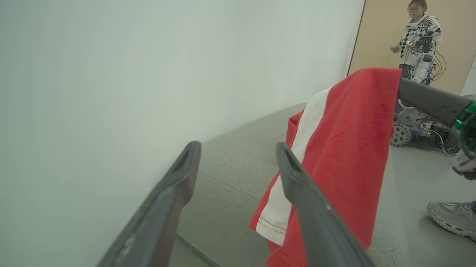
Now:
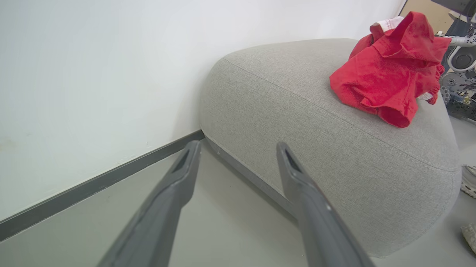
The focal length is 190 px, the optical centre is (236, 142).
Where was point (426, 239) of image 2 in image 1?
out of view
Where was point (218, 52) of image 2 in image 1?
[179, 150]
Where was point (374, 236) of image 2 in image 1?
out of view
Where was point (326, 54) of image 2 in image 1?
[272, 139]
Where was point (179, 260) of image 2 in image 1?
out of view
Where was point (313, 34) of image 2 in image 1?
[267, 108]
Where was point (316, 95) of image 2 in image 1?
[261, 193]
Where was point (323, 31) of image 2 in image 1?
[276, 102]
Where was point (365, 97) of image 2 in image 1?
hidden
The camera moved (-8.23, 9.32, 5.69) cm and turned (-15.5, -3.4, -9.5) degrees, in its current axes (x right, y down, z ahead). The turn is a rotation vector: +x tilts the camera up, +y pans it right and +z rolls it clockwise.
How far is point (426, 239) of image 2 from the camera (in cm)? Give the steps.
Same point in image 1: out of view, so can't triangulate
Estimated depth ~ 53.4 cm
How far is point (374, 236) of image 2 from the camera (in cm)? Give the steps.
Same point in image 1: out of view, so can't triangulate
Estimated depth ~ 32.8 cm
